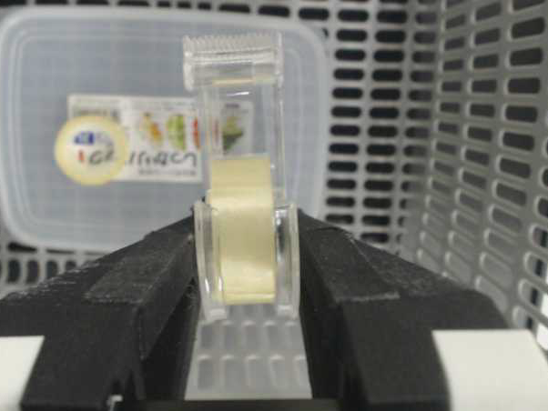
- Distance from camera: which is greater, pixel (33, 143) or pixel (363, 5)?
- pixel (363, 5)
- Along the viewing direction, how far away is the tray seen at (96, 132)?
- Close to 36.1 cm.
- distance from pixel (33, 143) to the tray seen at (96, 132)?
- The distance is about 4.1 cm.
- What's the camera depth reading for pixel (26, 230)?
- Somewhere near 37.2 cm.
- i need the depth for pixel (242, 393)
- I'd estimate 35.4 cm.
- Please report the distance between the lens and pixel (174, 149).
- Close to 36.9 cm.
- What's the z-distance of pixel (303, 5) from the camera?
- Roughly 43.0 cm from the viewpoint.
